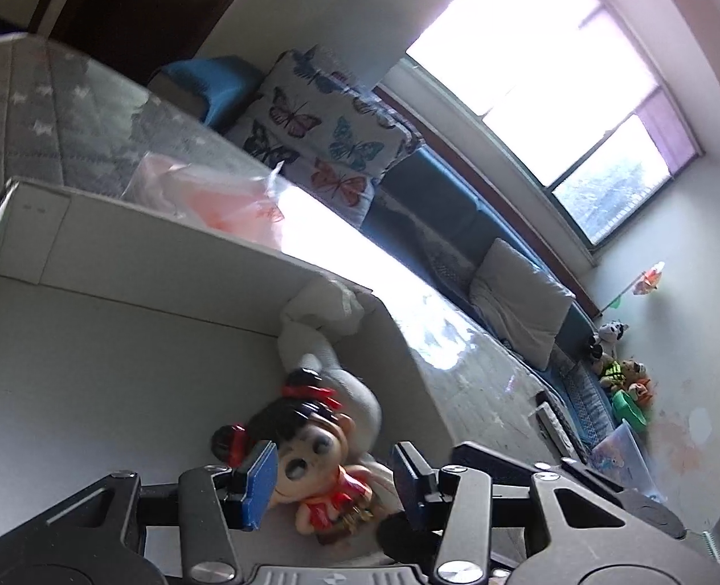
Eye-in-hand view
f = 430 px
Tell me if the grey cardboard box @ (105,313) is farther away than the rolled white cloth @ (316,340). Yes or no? no
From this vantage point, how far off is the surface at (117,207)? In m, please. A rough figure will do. 0.20 metres or so.
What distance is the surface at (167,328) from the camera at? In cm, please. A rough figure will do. The surface at (167,328) sits about 26 centimetres away.
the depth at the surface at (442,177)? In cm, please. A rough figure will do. It's roughly 187 centimetres from the lens.
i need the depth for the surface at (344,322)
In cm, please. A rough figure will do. Close to 32 centimetres.
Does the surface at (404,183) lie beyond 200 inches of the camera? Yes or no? no
